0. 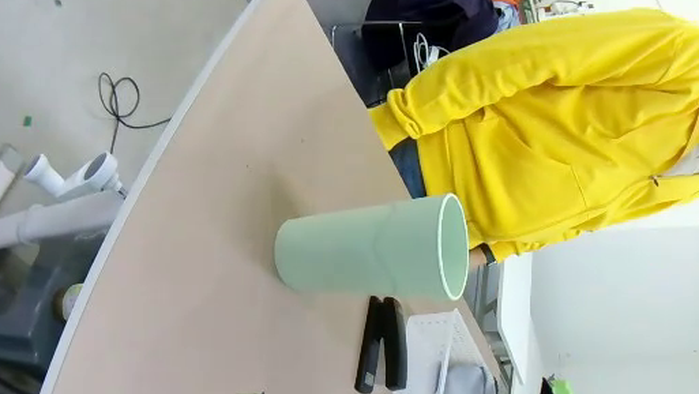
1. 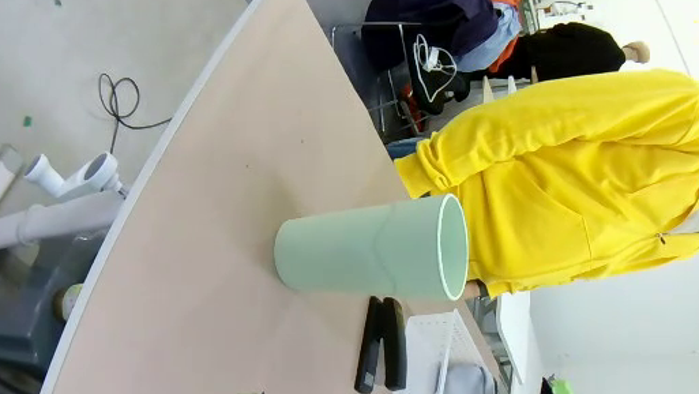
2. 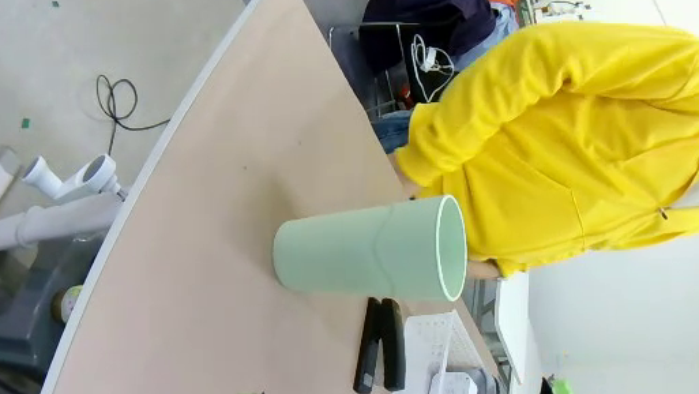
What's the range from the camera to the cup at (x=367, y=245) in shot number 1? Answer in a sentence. I'd say 39.3 centimeters.
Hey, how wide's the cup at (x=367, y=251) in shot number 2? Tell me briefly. Around 7.4 centimeters across.
